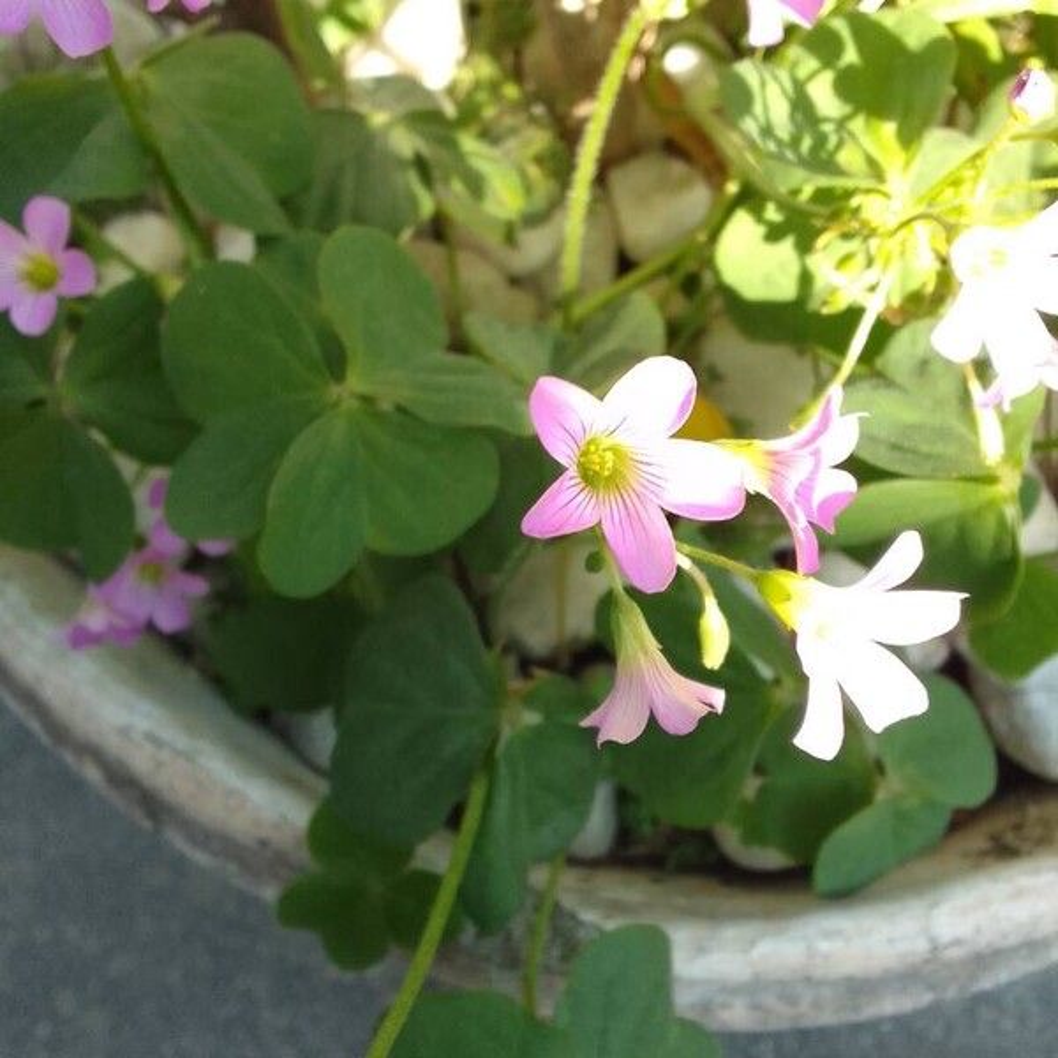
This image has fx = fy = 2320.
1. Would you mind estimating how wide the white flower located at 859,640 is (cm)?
2.2 centimetres
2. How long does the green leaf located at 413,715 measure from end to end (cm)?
3.0 centimetres
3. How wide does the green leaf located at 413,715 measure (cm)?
1.7 centimetres
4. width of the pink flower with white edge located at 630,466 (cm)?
2.1 centimetres
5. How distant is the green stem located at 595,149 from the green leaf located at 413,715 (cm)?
6.7 centimetres
